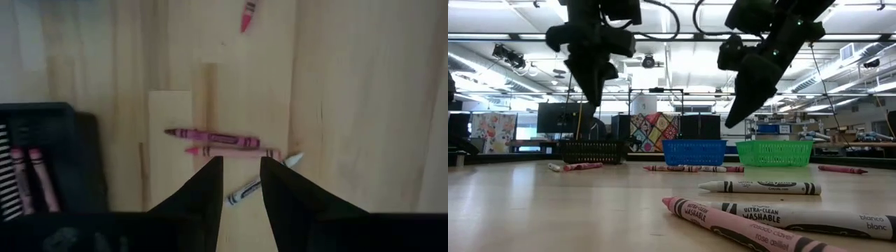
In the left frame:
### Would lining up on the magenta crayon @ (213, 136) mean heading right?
nope

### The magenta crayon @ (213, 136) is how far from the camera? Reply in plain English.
The estimated depth of the magenta crayon @ (213, 136) from the camera is 21.6 cm.

